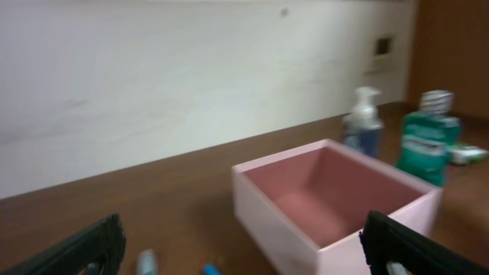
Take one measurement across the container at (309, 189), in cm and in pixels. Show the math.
Actual span ≈ 27.6 cm
Edges: (234, 207), (436, 207)
Apparent span = 436 - 234 = 202 px
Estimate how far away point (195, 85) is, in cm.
61.9
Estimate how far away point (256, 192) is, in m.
0.32
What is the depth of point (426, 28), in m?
0.91
